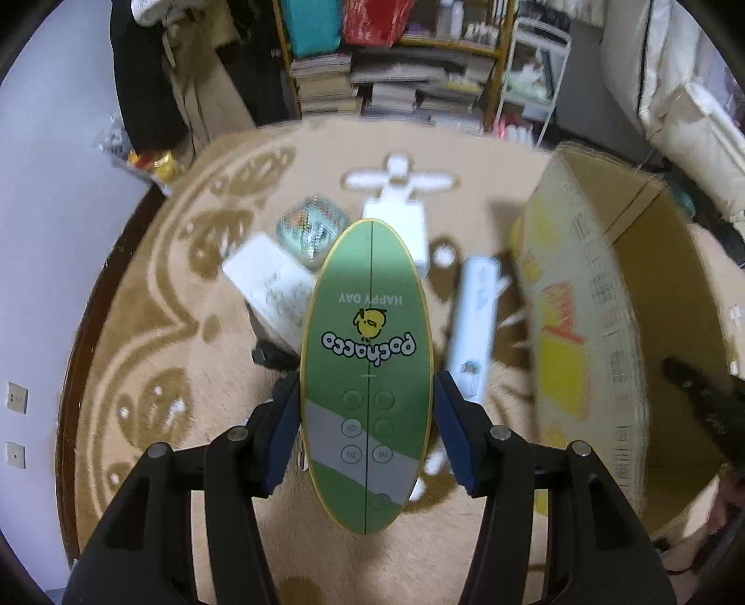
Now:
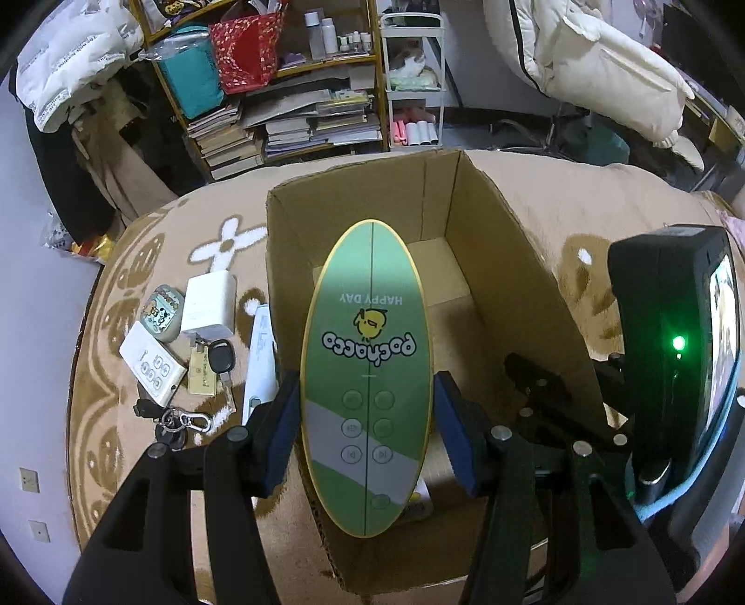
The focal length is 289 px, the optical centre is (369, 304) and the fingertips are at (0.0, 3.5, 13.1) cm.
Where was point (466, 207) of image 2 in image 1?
[655, 225]
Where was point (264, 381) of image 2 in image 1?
[484, 344]
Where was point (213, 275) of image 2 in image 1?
[398, 205]
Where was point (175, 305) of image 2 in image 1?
[337, 225]
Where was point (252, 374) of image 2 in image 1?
[469, 333]
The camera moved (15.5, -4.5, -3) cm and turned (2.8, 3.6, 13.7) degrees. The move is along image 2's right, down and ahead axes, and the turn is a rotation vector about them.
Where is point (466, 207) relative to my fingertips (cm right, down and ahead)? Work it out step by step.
Same point in image 1: (655, 225)
Lens distortion: too large to triangulate
Estimated depth ≈ 21.1 cm
Right of the camera ≈ 7.7 cm
Down from the camera ≈ -7.7 cm
Offset = (right, down, depth) - fingertips = (7.7, -7.7, 21.1) - (0.0, 3.5, 13.1) = (7.7, -11.2, 8.0) cm
Between the fingers? no
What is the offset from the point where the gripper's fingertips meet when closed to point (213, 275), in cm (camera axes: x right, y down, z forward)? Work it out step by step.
Same point in image 1: (398, 205)
Lens distortion: too large to triangulate
Estimated depth ≈ 25.9 cm
Right of the camera ≈ -15.7 cm
Down from the camera ≈ -2.9 cm
Offset = (right, down, depth) - fingertips = (-15.7, -2.9, 25.9) - (0.0, 3.5, 13.1) = (-15.7, -6.4, 12.8) cm
Between the fingers? no
